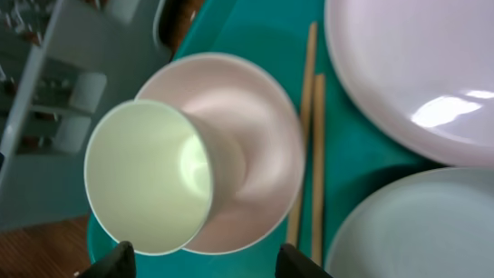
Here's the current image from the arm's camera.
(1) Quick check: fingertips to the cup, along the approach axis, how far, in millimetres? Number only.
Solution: 98
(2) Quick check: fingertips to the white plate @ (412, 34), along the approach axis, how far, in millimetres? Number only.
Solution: 110
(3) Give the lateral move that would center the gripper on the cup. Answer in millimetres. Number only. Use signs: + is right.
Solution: -26
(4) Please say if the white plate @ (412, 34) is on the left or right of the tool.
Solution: right
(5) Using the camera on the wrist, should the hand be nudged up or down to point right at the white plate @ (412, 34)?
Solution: up
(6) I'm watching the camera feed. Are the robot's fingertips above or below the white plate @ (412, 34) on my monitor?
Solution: below
